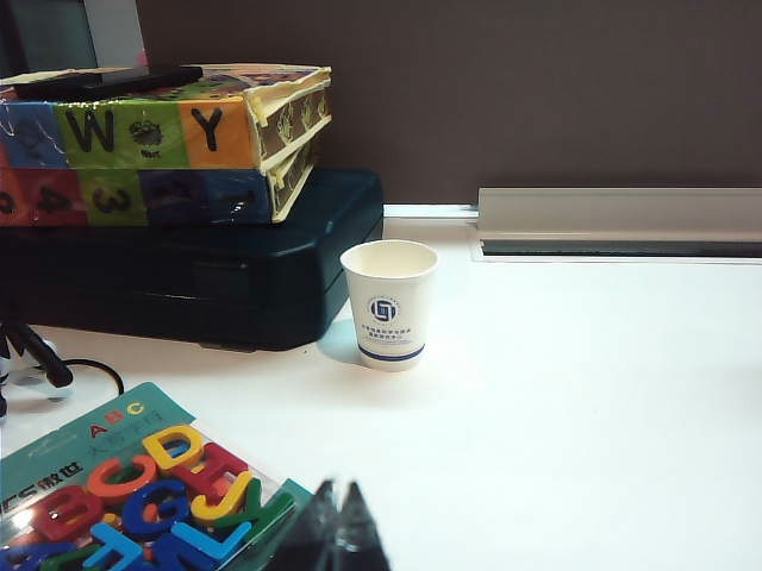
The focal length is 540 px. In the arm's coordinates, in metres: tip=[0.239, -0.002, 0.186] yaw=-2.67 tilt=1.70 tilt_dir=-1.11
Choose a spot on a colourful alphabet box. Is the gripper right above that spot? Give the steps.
Colourful alphabet box: pixel (127, 488)
Spot straight below the gripper: below the image
Offset right in the image ≈ -0.124 m
Offset up in the image ≈ 0.133 m
Image right, in the arm's axes = (cos(yaw), sin(yaw)) = (cos(-2.67), sin(-2.67)) = (-0.891, -0.454)
Image up, in the arm's axes = (-sin(yaw), cos(yaw)) = (0.454, -0.891)
Move = offset right * image right + offset up * image up = -0.124 * (-0.891, -0.454) + 0.133 * (0.454, -0.891) = (0.171, -0.062) m
Target = tip + move = (0.239, -0.002) + (0.171, -0.062) = (0.410, -0.064) m
Distance to move = sqrt(0.171^2 + (-0.062)^2) = 0.182 m
Lined up (within 0.02 m)? 0.182 >= 0.02, so no
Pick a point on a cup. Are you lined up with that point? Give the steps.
Cup: pixel (382, 261)
Spot straight below the gripper: below the image
Offset right in the image ≈ -0.004 m
Offset up in the image ≈ 0.338 m
Image right, in the arm's axes = (cos(yaw), sin(yaw)) = (cos(-2.67), sin(-2.67)) = (-0.891, -0.454)
Image up, in the arm's axes = (-sin(yaw), cos(yaw)) = (0.454, -0.891)
Move = offset right * image right + offset up * image up = -0.004 * (-0.891, -0.454) + 0.338 * (0.454, -0.891) = (0.157, -0.299) m
Target = tip + move = (0.239, -0.002) + (0.157, -0.299) = (0.396, -0.301) m
Distance to move = sqrt(0.157^2 + (-0.299)^2) = 0.338 m
Lined up (within 0.02 m)? 0.338 >= 0.02, so no
